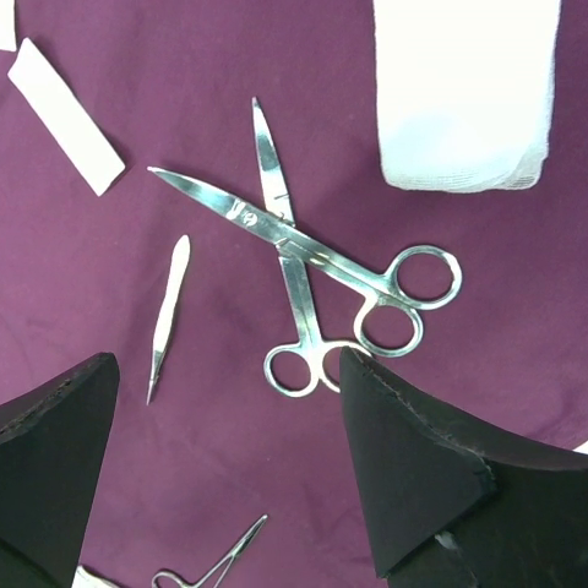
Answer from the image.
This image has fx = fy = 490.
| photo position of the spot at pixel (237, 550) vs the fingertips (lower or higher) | Lower. |
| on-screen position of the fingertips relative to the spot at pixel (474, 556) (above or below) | Above. |
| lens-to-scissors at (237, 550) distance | 29.2 centimeters. |
